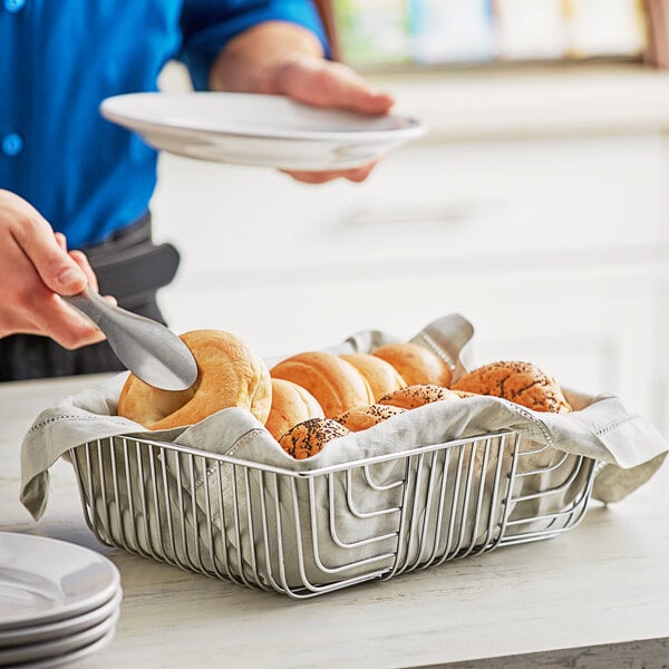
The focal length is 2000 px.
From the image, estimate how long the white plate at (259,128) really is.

0.27 meters

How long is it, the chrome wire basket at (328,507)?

0.33 meters

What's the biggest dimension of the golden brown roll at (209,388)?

0.10 meters

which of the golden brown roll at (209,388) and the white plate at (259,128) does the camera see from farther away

the white plate

